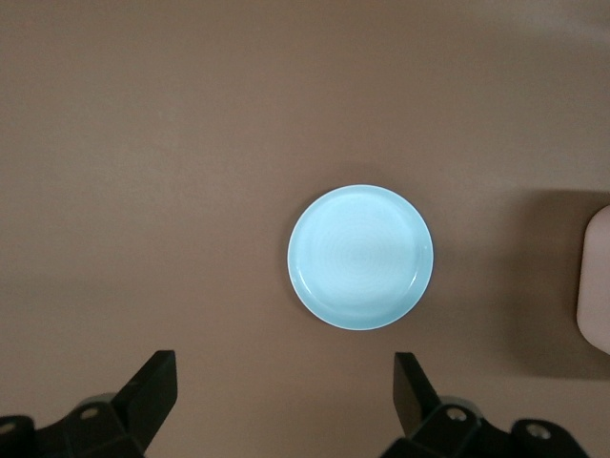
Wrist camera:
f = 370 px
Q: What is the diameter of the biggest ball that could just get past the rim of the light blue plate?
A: 0.174 meters
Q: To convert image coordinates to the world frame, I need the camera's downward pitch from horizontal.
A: 87 deg
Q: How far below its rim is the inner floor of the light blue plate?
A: 0.011 meters
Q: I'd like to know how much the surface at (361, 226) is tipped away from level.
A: 1 deg
